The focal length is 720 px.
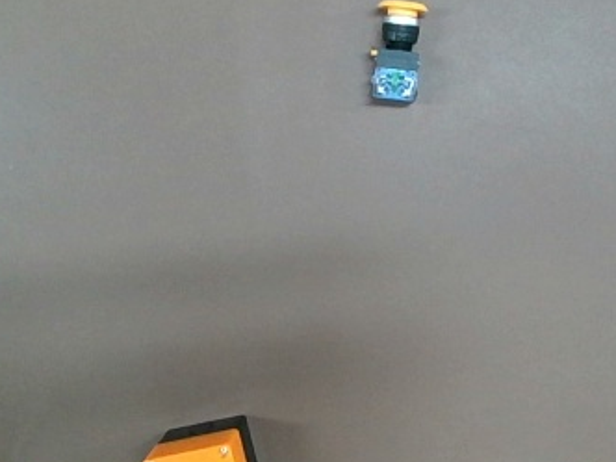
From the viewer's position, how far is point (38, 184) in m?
0.629

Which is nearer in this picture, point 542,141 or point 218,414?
point 542,141

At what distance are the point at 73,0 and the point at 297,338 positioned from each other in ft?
1.089

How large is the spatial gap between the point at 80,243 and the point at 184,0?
0.220 m

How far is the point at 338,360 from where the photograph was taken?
61.7 cm

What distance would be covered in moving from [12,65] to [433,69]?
345 mm

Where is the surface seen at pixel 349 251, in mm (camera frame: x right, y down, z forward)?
(36, 17, 604)

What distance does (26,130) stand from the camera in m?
0.624

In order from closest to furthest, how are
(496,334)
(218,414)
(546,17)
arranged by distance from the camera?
1. (546,17)
2. (496,334)
3. (218,414)

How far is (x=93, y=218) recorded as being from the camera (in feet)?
2.056

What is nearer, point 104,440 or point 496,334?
point 496,334

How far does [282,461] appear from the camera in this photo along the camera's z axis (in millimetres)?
635

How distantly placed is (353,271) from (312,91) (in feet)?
0.501

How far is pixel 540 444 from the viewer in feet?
1.984

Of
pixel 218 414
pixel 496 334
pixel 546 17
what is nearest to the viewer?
pixel 546 17

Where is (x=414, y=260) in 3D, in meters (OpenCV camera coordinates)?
(0.090, 0.025, 0.598)

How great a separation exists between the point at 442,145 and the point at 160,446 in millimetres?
339

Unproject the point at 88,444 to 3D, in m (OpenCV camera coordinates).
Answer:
(-0.188, 0.185, 0.653)

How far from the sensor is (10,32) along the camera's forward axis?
615mm

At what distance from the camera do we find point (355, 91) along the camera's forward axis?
58.6cm

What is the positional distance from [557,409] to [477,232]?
16.9 cm

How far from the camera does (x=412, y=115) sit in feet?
1.911

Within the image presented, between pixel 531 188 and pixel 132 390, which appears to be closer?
pixel 531 188
